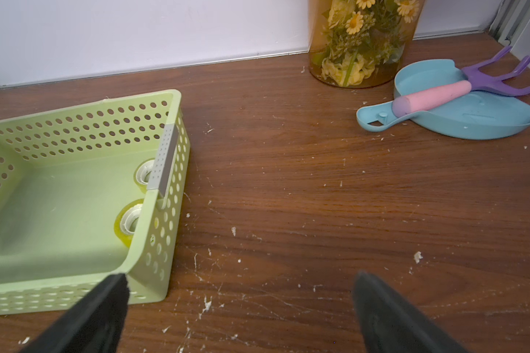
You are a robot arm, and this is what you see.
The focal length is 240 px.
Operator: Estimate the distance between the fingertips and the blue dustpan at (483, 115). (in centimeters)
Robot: 37.3 centimeters
